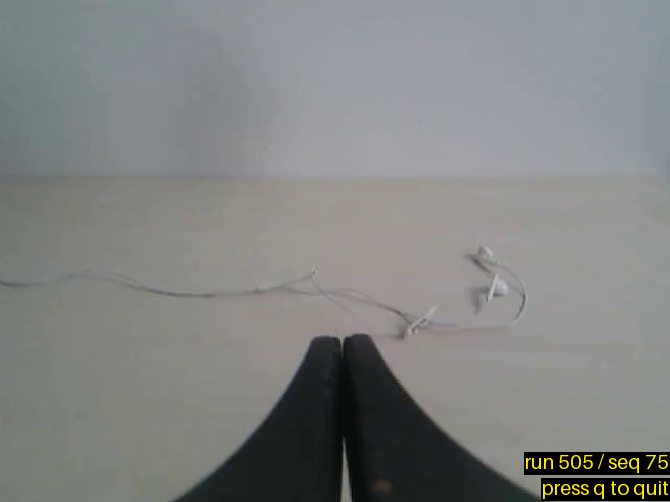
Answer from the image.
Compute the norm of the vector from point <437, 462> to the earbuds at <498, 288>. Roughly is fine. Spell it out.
Forty-three centimetres.
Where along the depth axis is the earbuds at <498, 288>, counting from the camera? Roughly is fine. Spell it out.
Forty-eight centimetres.
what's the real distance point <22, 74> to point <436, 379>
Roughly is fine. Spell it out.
Sixty-four centimetres.
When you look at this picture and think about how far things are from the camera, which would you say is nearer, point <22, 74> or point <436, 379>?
Point <436, 379>.
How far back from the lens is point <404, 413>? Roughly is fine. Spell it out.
Eight centimetres.
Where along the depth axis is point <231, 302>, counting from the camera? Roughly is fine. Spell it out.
Forty-seven centimetres.
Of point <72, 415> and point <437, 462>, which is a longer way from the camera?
Point <72, 415>.
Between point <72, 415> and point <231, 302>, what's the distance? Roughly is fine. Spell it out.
Fifteen centimetres.
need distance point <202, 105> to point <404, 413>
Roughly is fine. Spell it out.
Sixty-four centimetres.
